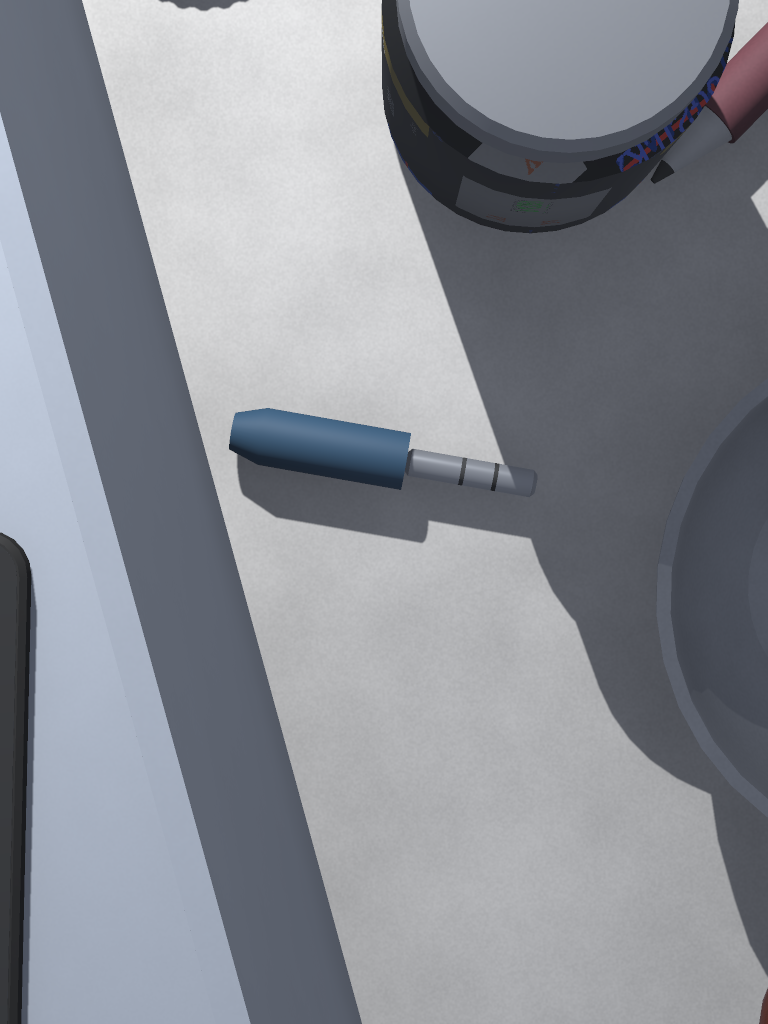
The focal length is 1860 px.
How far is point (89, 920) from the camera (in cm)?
42.8
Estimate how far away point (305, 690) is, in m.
0.431
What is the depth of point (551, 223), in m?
0.409
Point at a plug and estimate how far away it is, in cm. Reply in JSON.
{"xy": [361, 453], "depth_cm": 41.6}
